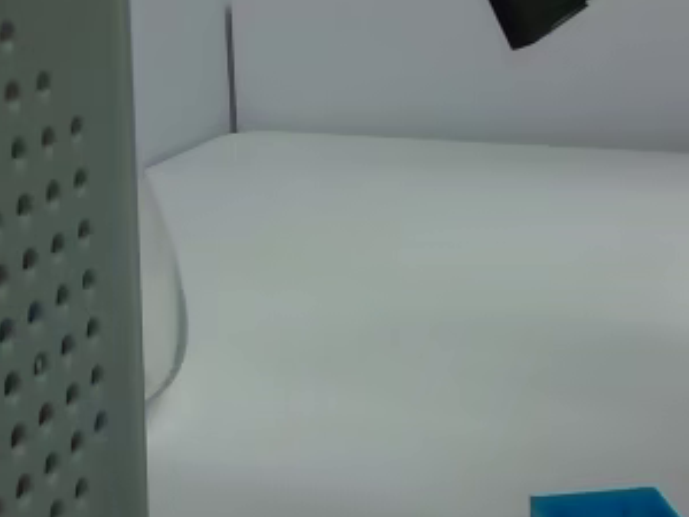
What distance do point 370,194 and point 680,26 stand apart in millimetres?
196

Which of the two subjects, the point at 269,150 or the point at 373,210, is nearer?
the point at 373,210

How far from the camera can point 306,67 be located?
32.91 inches

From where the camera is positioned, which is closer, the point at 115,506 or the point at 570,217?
the point at 115,506

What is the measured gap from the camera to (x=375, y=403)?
44.3 cm

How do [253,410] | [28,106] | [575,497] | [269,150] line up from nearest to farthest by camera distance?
[28,106]
[575,497]
[253,410]
[269,150]

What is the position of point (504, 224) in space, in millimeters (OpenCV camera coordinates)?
(71, -15, 636)

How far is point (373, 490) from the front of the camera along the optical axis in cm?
38.5

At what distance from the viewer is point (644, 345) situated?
48.5 centimetres

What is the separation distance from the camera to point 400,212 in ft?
2.164

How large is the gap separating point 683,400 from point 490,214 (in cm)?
22.3

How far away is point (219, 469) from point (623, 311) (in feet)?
0.610

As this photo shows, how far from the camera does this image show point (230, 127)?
85.8 cm

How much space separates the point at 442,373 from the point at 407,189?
9.76 inches

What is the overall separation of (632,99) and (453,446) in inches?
16.26

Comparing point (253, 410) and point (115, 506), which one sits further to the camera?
point (253, 410)

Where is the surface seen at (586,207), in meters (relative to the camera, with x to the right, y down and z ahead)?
(0.111, -0.023, 0.656)

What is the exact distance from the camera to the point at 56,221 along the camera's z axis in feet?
0.850

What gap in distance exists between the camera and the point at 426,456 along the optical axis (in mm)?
405

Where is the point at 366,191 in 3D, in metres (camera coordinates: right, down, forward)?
(0.011, -0.033, 0.701)

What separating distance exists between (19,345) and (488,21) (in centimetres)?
57.8

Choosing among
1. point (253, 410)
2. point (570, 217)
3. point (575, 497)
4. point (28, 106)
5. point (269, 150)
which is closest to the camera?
point (28, 106)

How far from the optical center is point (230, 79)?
2.799 feet
